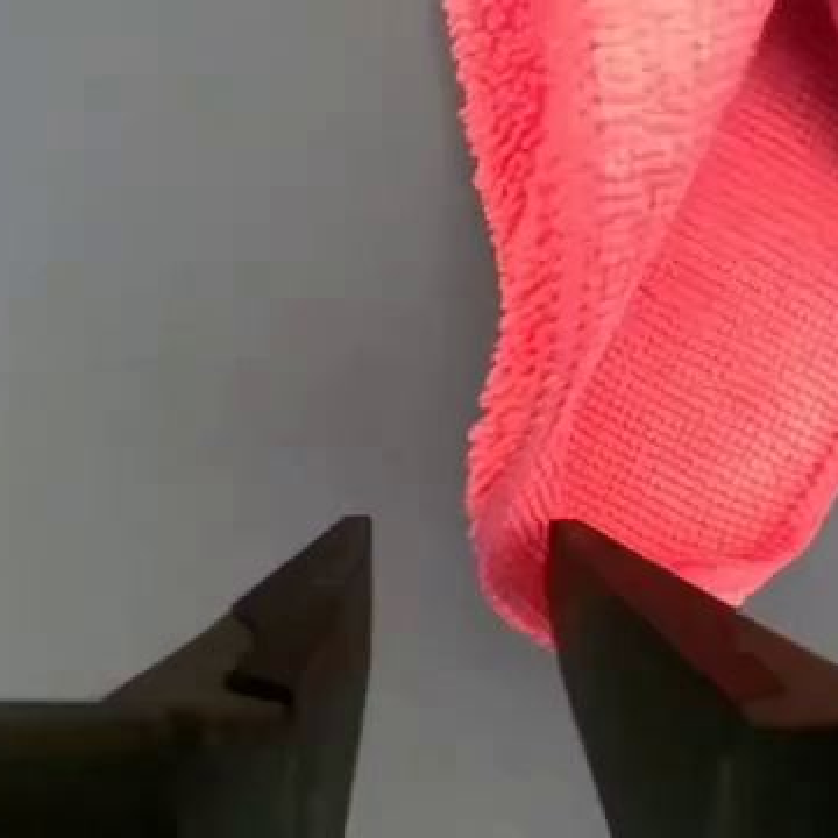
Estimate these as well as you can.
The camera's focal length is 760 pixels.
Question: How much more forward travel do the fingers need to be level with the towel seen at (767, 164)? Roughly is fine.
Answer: 33 mm

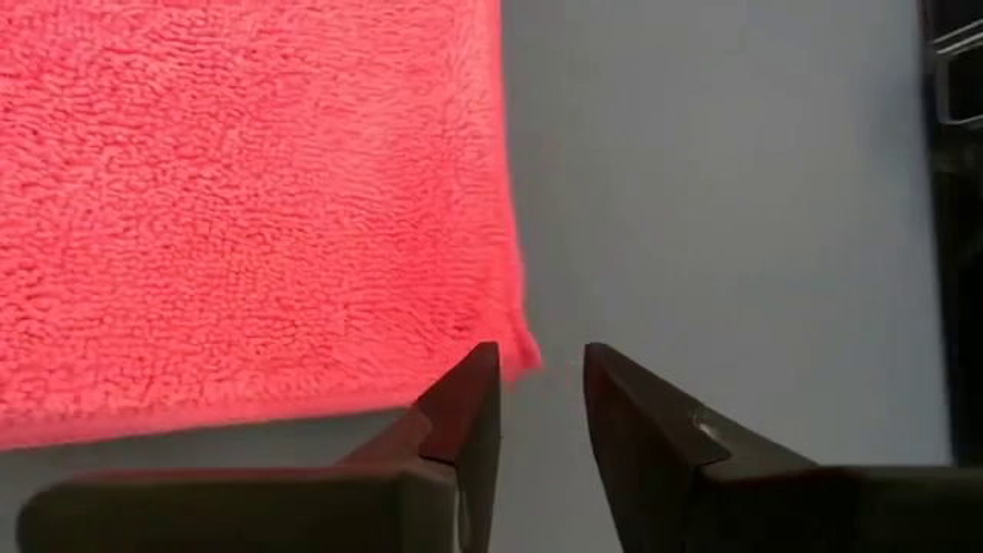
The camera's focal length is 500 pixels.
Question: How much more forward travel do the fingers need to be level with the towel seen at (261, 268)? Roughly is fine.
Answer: 15 mm

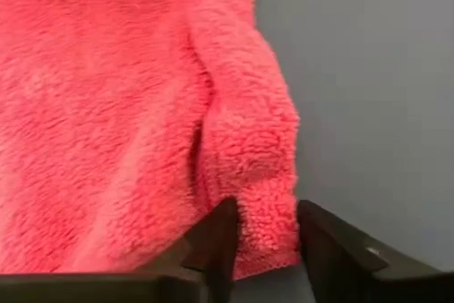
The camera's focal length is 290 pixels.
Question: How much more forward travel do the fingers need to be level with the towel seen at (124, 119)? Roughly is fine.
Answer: 27 mm

